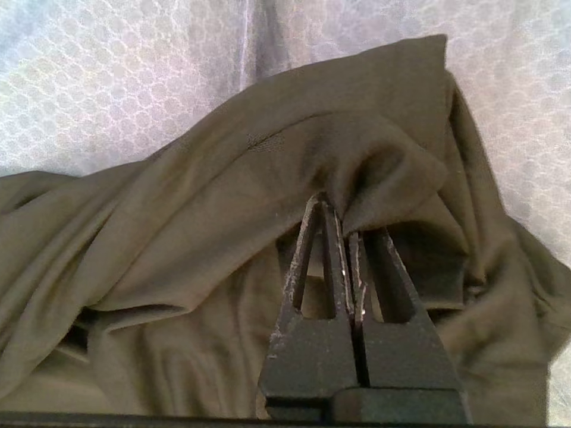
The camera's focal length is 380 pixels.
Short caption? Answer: Gripper at a crumpled olive-brown fabric
How far away from the viewer does the cloth at (162, 238) sit? Answer: 157 millimetres
i need the depth for point (197, 37) Answer: 157 millimetres
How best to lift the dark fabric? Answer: Pinch a raised fold, lift gently
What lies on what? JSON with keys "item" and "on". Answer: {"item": "olive-brown fabric", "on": "white patterned sheet"}
